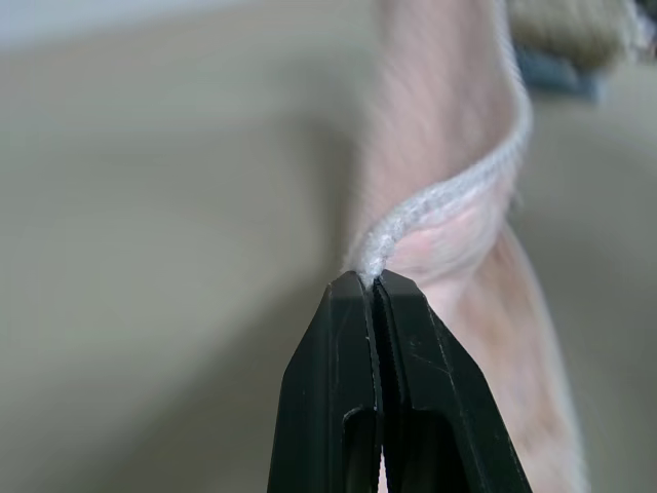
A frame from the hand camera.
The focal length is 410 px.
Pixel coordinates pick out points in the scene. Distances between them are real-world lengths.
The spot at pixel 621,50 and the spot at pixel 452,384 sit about 53.9 cm from each other.
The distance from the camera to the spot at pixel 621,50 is 43.6 cm.
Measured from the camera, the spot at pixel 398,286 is 8.3 cm away.
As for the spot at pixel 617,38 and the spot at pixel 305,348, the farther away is the spot at pixel 617,38.
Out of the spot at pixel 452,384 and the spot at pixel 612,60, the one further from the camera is the spot at pixel 612,60.
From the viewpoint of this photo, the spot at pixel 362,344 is 6.8 cm away.
